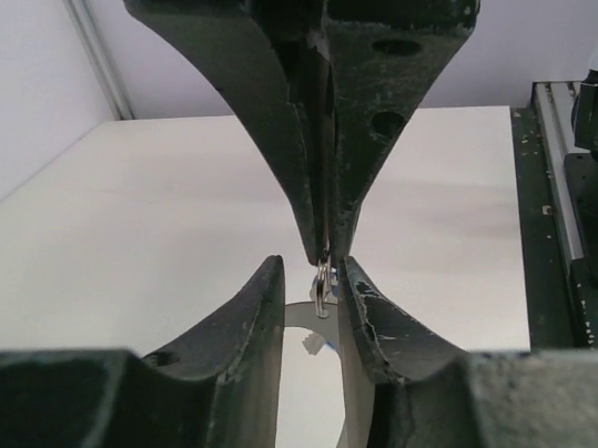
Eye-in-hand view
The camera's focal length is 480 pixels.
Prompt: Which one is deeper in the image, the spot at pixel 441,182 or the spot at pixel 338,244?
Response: The spot at pixel 441,182.

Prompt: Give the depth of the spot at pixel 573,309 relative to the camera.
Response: Roughly 0.376 metres.

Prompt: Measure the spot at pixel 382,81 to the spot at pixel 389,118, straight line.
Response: Roughly 0.016 metres.

